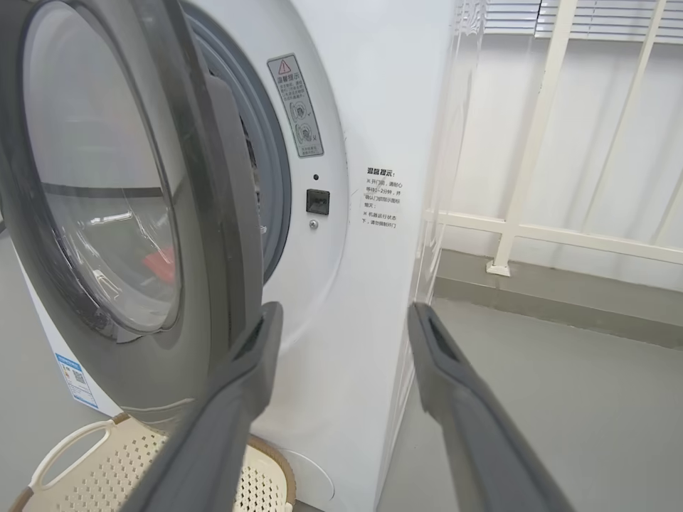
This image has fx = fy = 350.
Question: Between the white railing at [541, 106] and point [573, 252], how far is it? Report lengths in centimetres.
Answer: Approx. 50.7 centimetres

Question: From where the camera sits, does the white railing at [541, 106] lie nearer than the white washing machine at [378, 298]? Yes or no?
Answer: No

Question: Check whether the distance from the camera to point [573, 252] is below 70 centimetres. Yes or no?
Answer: No

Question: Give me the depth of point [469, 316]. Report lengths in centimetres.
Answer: Approx. 102.2 centimetres

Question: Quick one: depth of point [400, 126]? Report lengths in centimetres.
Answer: Approx. 25.1 centimetres

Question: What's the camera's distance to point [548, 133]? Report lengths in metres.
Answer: Approx. 0.991 metres

